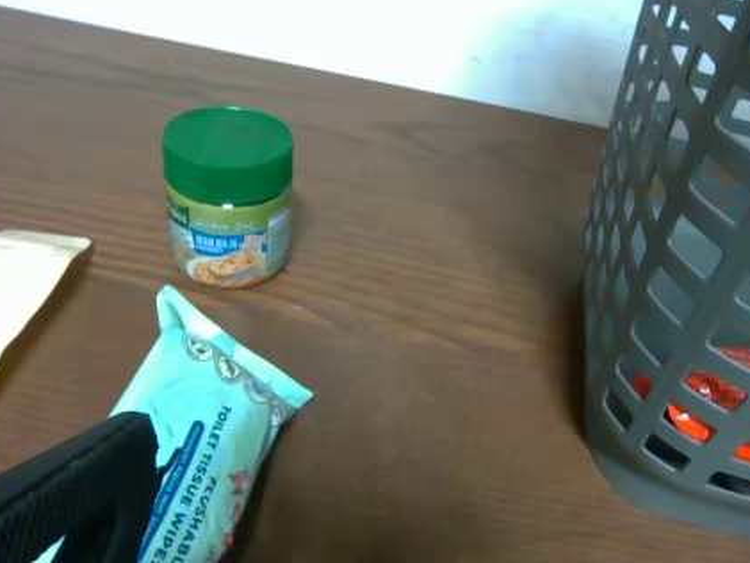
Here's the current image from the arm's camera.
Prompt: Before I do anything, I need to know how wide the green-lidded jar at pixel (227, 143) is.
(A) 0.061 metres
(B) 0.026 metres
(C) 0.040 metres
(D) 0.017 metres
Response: A

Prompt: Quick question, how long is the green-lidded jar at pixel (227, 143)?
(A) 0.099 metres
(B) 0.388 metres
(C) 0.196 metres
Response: A

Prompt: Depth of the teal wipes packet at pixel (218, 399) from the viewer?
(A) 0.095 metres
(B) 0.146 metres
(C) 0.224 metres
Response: C

